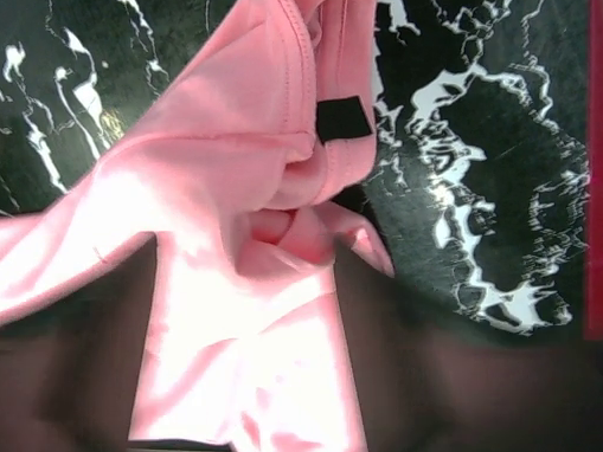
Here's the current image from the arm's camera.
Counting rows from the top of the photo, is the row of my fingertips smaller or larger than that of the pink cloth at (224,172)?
larger
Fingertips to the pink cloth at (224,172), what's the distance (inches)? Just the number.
1.3
